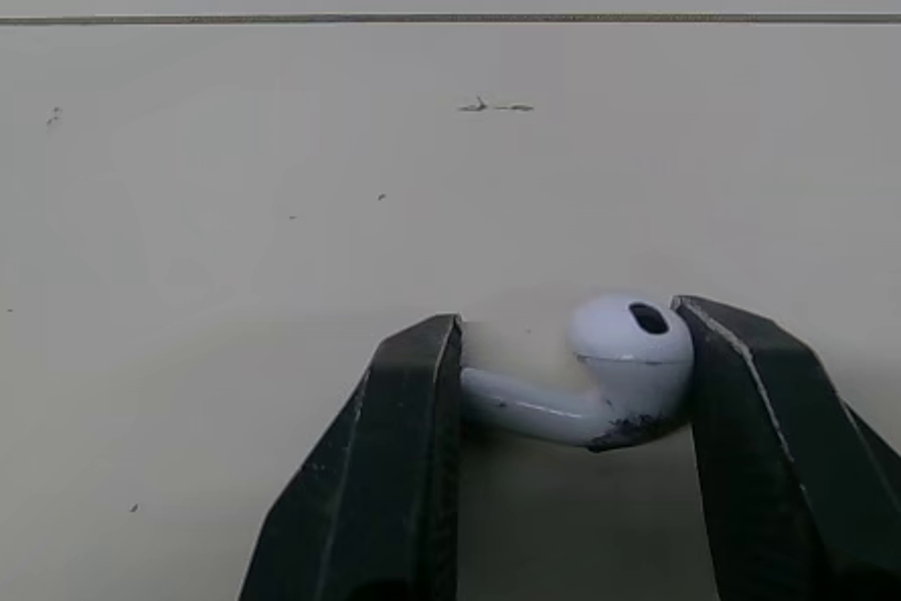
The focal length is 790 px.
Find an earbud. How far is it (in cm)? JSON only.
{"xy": [632, 345], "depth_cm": 8.9}
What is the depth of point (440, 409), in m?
0.074
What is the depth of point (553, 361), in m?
0.102
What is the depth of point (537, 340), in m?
0.103
